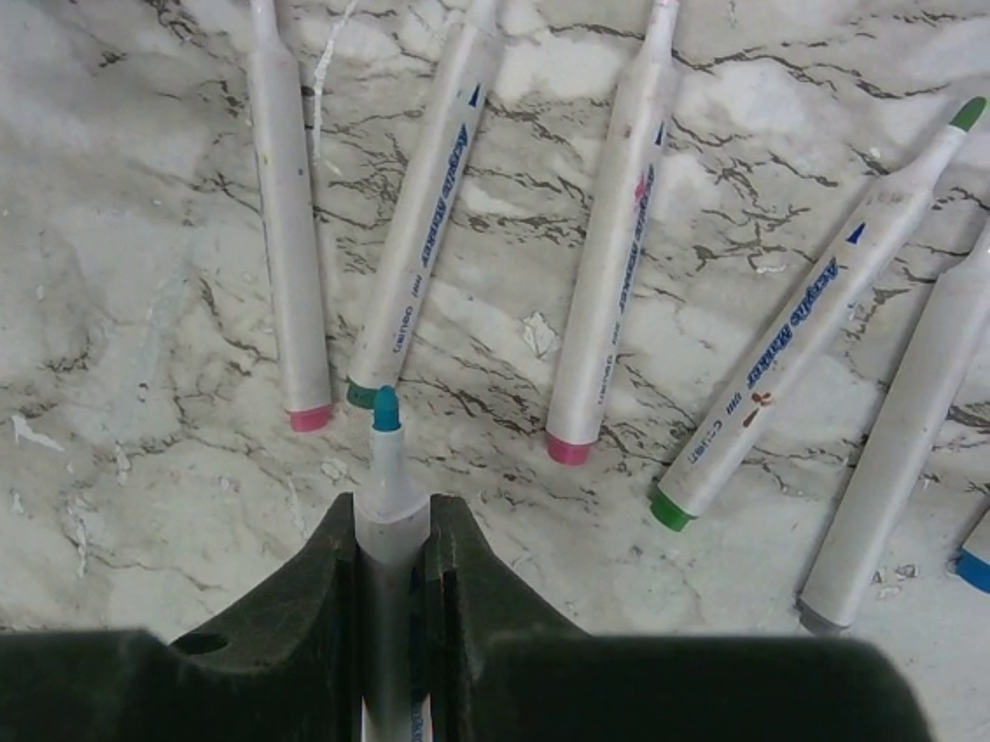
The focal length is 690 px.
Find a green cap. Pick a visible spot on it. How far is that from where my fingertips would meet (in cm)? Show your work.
Where the fingertips would meet: at (401, 508), depth: about 14.9 cm
Green cap: at (669, 515), depth: about 17.2 cm
Ahead = object depth - fingertip depth = 17.2 - 14.9 = 2.3 cm
Right of the fingertips: about 6.6 cm
Down from the fingertips: about 0.5 cm
Total distance = sqrt(ahead^2 + right^2 + down^2) = sqrt(2.3^2 + 6.6^2 + 0.5^2) = 7.0 cm
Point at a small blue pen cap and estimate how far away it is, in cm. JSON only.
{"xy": [385, 412], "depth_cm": 11.0}
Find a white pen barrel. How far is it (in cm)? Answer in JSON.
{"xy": [952, 322], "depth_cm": 15.3}
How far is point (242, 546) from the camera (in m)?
0.209
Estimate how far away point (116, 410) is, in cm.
20.3
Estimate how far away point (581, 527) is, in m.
0.188
